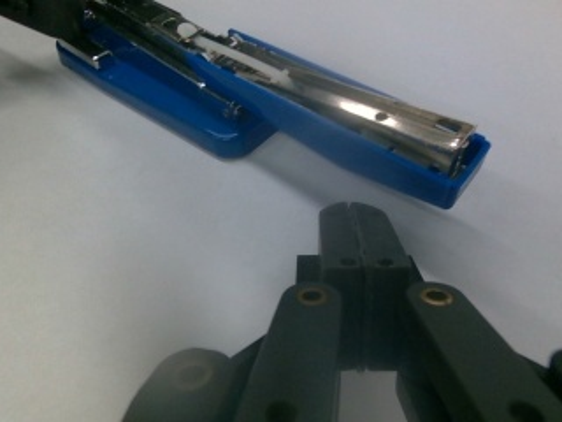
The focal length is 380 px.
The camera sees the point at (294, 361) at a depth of 5.3 cm.
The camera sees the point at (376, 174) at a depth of 11.9 cm.
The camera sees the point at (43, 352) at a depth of 11.9 cm.
